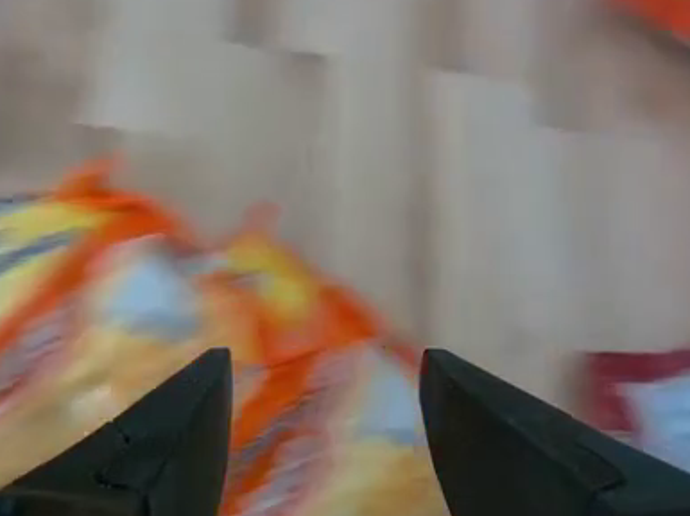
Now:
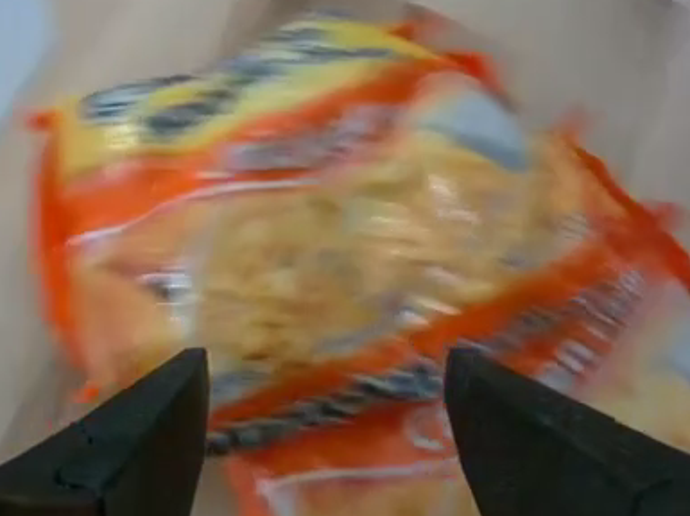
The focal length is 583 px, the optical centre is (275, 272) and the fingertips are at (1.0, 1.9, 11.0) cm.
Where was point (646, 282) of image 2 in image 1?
[337, 365]
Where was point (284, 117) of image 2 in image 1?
out of view
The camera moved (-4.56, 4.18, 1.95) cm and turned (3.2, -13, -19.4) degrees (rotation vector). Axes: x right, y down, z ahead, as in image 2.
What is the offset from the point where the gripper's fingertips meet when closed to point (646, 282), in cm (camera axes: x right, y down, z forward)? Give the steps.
Match in image 1: (337, 365)
Lens distortion: small
Corrected for the turn = (337, 365) rotated by (-3.2, 13, 19.4) degrees = (432, 443)
Shift in x = 432 - 646 = -214 px
Pixels from centre = 432 - 275 = 157 px
Depth = (focal length * move right - pixels from centre * move ahead) / shift = (583 * (-4.56) - 157 * 1.95) / (-214) = (-2658.48 - 306.15) / (-214) = -2964.63 / (-214) = 13.9 cm
Right of the camera = (x - centre x) * depth / focal length = (646 - 275) * 13.9 / 583 = 8.8 cm
Down from the camera = (y - centre y) * depth / focal length = (282 - 272) * 13.9 / 583 = 0.2 cm
From the fingertips = (right, down, depth) - fingertips = (8.8, 0.2, 13.9) - (1.0, 1.9, 11.0) = (7.8, -1.7, 2.9) cm
Is that point where the fingertips would close? no
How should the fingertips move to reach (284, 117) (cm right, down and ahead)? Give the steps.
Match in image 1: out of view, so can't triangulate
Depth by eye ≈ 13.2 cm
Right of the camera = (x - centre x) * depth / focal length = (284 - 275) * 13.2 / 583 = 0.2 cm
Down from the camera = (y - centre y) * depth / focal length = (117 - 272) * 13.2 / 583 = -3.5 cm
From the fingertips = (right, down, depth) - fingertips = (0.2, -3.5, 13.2) - (1.0, 1.9, 11.0) = (-0.8, -5.4, 2.2) cm
Is that point where the fingertips would close? no
